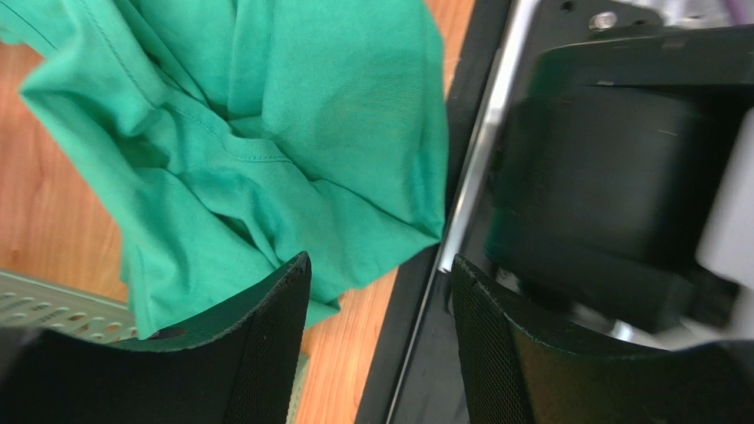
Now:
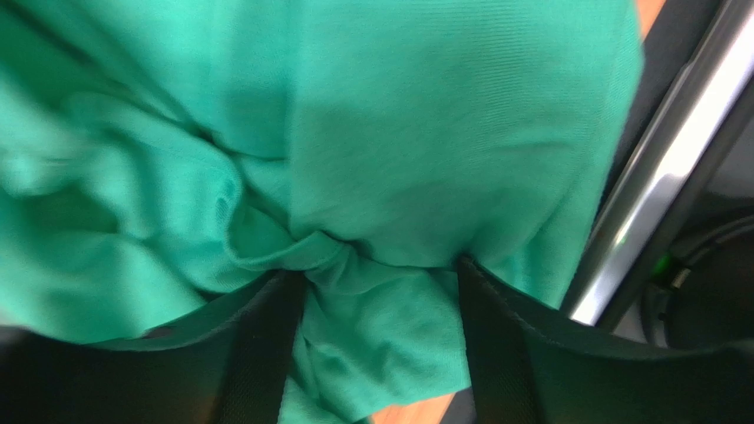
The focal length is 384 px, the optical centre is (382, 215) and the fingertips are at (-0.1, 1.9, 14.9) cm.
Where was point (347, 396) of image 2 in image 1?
[321, 283]
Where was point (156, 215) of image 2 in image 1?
[185, 161]
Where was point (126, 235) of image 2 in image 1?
[168, 170]
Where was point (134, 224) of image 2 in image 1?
[173, 164]
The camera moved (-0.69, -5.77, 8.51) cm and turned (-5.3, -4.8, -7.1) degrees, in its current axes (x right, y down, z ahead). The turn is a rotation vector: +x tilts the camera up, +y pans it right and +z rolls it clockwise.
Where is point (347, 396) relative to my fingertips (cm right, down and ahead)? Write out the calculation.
Same point in image 1: (321, 283)
Lens distortion: small
With the camera's turn undone = (321, 283) rotated by (5.3, 4.8, 7.1) degrees = (348, 241)
Disparity in y = 241 − 396 = -155 px
Pixels from centre = 241 − 215 = 26 px
Depth = (focal length × move down − pixels from centre × move ahead) ÷ disparity = (384 × (-5.77) − 26 × 8.51) ÷ (-155) = (-2215.68 − 221.26) ÷ (-155) = -2436.94 ÷ (-155) = 15.7 cm
Right of the camera = (x − centre x) × depth ÷ focal length = (347 − 382) × 15.7 ÷ 384 = -1.4 cm
Down from the camera = (y − centre y) × depth ÷ focal length = (396 − 215) × 15.7 ÷ 384 = 7.4 cm
From the fingertips = (right, down, depth) − fingertips = (-1.4, 7.4, 15.7) − (-0.1, 1.9, 14.9) = (-1.3, 5.5, 0.8) cm
Between the fingers? no
